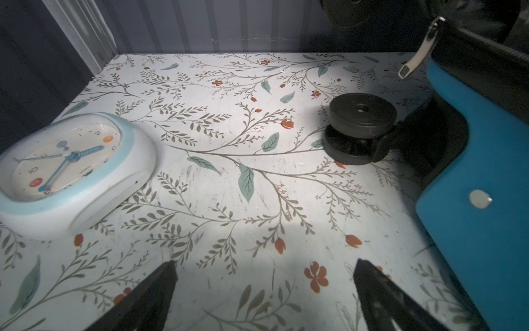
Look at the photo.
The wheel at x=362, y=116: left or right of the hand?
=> right
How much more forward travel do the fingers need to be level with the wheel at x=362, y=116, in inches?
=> 3.9 in
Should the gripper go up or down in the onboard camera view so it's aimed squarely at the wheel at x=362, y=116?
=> up
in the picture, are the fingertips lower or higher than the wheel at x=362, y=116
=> lower
